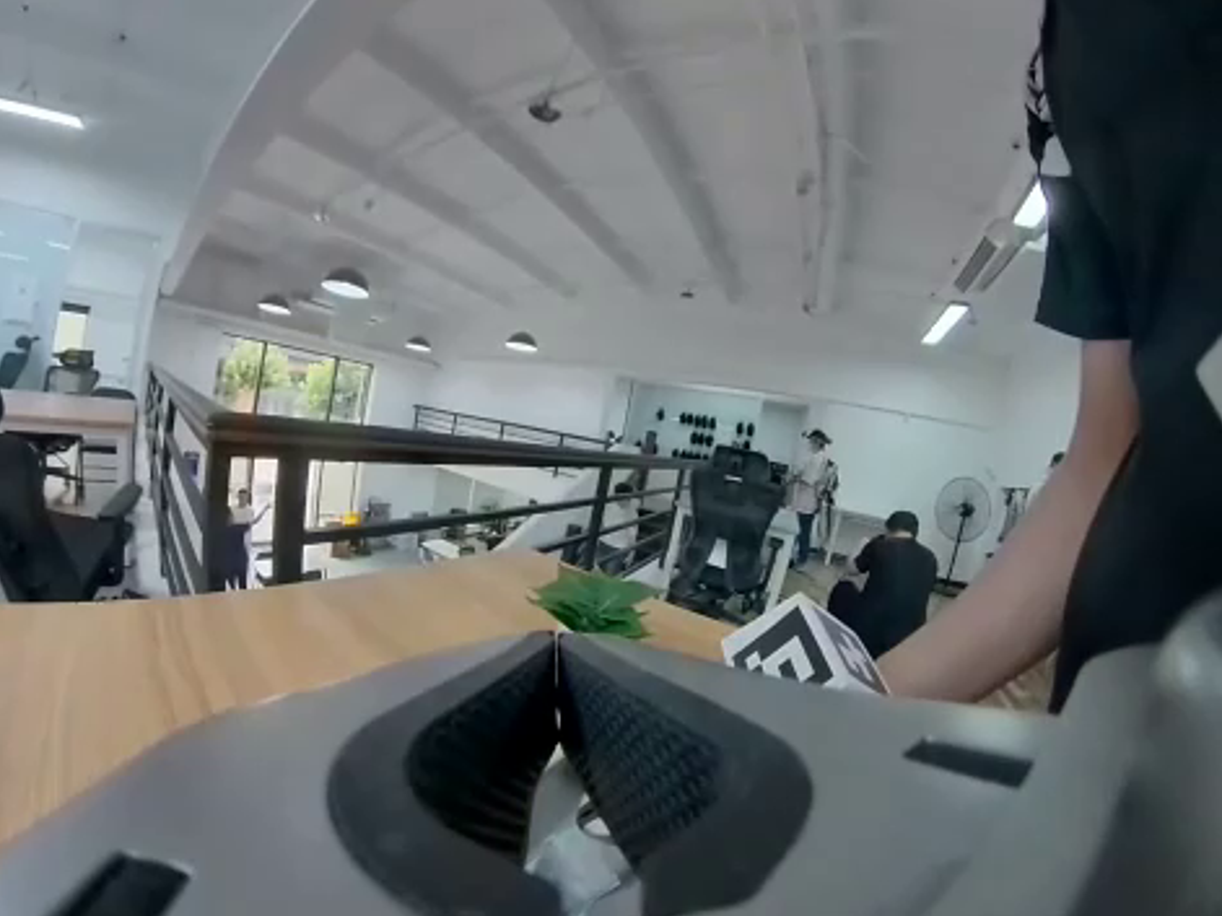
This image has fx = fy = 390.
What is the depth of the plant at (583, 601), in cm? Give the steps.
Real span ≈ 14.8 cm
Opposite edges: (536, 591), (645, 614)
Apparent span = √((645 - 536)² + (614 - 591)²) = 111 px
Distance = focal length · real span / apparent span = 390 · 14.8 / 111 = 52.0 cm
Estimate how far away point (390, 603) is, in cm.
61.9
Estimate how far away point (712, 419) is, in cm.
613.0
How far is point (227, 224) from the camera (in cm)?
462.1
